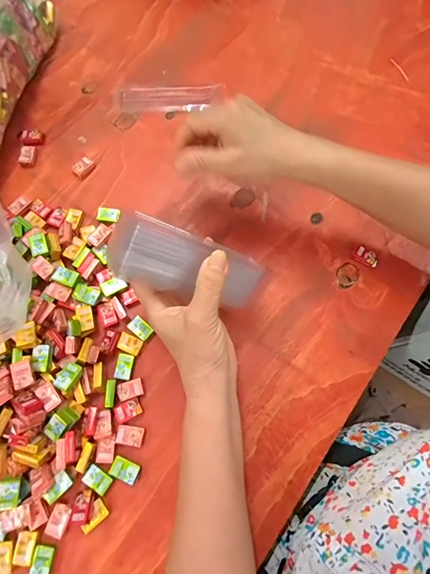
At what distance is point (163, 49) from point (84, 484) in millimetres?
550

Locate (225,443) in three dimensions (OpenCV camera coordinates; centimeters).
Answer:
(0.9, 12.3, 25.3)

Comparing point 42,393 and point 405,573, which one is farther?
point 42,393

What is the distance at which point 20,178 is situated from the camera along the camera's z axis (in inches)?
15.40

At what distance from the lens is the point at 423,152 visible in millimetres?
415

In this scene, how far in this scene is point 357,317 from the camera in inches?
13.82

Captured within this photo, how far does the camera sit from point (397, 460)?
26.1 centimetres

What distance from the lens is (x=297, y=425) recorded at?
31.8 cm

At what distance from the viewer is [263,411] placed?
0.320 meters

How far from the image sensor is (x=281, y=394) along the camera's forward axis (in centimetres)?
32.6

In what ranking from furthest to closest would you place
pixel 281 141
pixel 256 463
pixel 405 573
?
pixel 256 463 > pixel 281 141 > pixel 405 573

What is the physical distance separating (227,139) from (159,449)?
11.82 inches

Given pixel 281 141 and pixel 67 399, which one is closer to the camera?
pixel 281 141

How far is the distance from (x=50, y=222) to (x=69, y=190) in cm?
4.9

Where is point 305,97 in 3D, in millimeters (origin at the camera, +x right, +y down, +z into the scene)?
(127, -264, 446)

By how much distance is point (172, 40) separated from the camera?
0.466m

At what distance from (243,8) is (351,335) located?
0.508m

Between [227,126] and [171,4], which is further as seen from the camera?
[171,4]

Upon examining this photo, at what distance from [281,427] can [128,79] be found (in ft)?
1.587

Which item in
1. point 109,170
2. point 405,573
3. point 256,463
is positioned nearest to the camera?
point 405,573

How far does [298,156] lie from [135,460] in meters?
0.316

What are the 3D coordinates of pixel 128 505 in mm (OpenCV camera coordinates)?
(-80, 201, 295)

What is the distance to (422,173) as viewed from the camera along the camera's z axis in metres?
0.271
